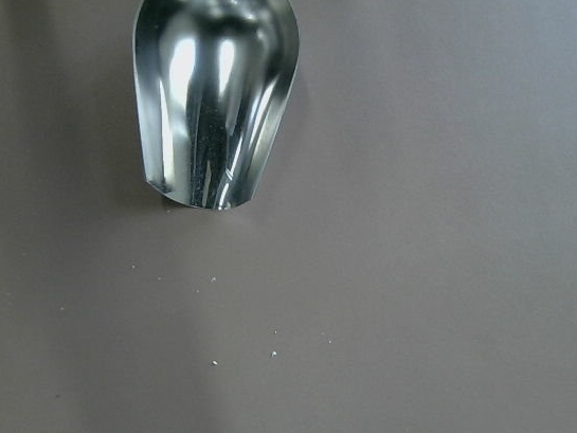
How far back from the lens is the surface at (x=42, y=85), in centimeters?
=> 32.0 cm
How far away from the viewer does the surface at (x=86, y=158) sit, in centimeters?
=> 32.1 cm
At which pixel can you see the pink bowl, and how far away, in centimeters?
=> This image doesn't seem to have a pink bowl in it.
